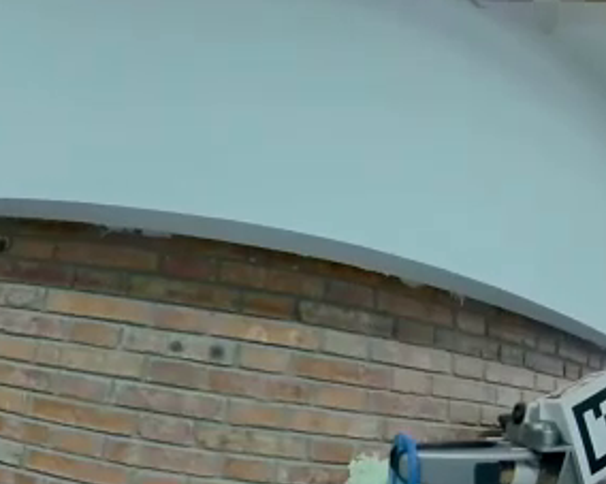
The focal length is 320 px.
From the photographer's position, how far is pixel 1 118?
1.707 ft

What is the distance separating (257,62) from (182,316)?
23.88 inches

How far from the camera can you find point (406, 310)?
79.8 centimetres

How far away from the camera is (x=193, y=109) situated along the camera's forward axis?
0.65m

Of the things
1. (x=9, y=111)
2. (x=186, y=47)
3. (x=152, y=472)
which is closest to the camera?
(x=152, y=472)

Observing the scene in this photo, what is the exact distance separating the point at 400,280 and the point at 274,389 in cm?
40.8

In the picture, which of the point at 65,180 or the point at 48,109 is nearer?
the point at 65,180

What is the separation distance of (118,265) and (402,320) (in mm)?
661

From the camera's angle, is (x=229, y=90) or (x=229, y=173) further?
(x=229, y=90)

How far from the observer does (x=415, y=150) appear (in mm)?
808

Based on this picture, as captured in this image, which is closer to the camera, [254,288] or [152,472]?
[152,472]

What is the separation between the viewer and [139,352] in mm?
552

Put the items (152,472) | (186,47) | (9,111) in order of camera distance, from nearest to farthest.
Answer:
(152,472) → (9,111) → (186,47)

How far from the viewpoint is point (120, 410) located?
0.49 meters

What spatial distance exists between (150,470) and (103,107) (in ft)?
2.50

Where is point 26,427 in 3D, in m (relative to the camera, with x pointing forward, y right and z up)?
(0.405, -0.538, -0.345)

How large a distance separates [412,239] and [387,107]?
1.127 ft

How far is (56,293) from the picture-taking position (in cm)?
53.8

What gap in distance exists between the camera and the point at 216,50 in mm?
746

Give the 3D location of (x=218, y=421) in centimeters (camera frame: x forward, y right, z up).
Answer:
(55.4, -15.2, -35.0)

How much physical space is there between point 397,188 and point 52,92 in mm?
766

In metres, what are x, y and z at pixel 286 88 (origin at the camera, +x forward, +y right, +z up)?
(0.753, -0.022, 0.346)

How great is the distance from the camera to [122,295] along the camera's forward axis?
1.918ft
